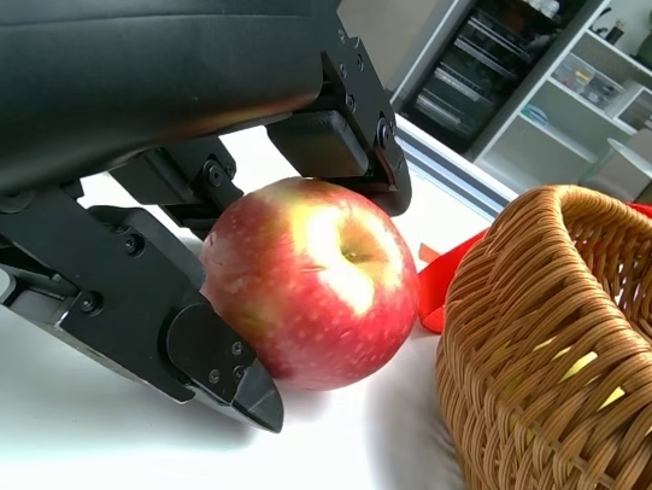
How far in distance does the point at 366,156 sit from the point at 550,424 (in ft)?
0.296

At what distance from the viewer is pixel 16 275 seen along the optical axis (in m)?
0.084

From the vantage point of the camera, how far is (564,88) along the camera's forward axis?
321.2cm

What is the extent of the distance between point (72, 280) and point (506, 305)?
0.129 metres

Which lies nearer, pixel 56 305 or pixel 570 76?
pixel 56 305

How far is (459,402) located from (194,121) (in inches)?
5.39

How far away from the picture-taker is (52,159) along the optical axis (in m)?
0.063

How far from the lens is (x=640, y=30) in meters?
2.986

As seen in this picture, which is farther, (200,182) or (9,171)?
(200,182)

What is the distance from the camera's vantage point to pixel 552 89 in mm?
3286

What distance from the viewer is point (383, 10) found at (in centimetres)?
282.5

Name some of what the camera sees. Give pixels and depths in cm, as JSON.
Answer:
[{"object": "basket wall", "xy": [551, 343], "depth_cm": 13.7}, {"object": "apple", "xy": [316, 283], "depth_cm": 12.8}]

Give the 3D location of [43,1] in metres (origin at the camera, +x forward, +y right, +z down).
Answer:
(0.053, -0.033, -0.028)

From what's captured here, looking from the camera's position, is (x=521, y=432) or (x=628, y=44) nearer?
(x=521, y=432)

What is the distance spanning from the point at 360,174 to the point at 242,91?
0.239 feet

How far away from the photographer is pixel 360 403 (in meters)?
0.185

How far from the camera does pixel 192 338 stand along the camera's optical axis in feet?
0.331

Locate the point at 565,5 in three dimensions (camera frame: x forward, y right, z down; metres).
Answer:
(2.937, 1.490, -1.489)
